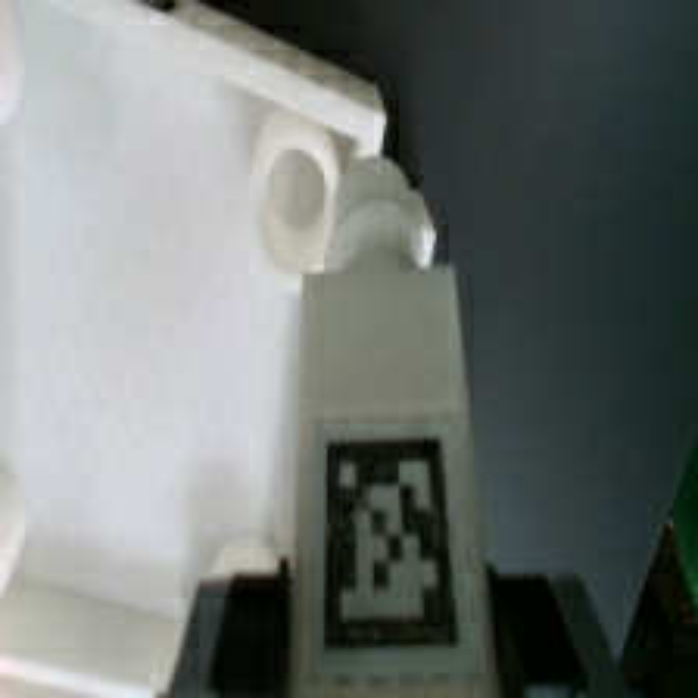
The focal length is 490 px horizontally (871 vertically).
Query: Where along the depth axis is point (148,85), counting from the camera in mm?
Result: 178 millimetres.
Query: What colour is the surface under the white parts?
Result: Dark grey
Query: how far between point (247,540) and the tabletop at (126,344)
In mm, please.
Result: 70 millimetres.
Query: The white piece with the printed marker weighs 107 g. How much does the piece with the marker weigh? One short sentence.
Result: It weighs 107 g.
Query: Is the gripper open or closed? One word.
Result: Closed
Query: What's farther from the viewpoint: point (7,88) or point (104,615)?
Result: Point (104,615).
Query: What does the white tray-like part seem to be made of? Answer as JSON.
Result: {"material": "plastic"}
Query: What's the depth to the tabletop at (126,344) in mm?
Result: 201 millimetres.
